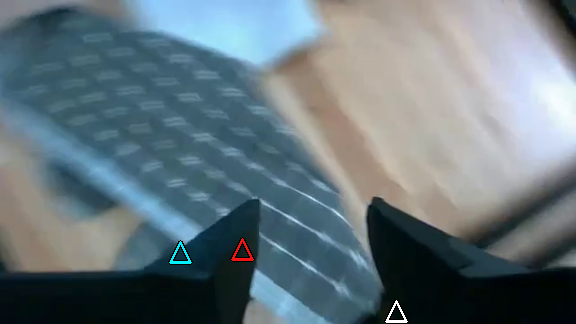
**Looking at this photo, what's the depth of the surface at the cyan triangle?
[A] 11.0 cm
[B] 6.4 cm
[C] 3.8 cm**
B

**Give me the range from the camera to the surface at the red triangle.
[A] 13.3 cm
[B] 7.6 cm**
B

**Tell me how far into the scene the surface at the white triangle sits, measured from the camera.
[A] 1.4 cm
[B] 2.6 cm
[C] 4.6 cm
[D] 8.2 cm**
D

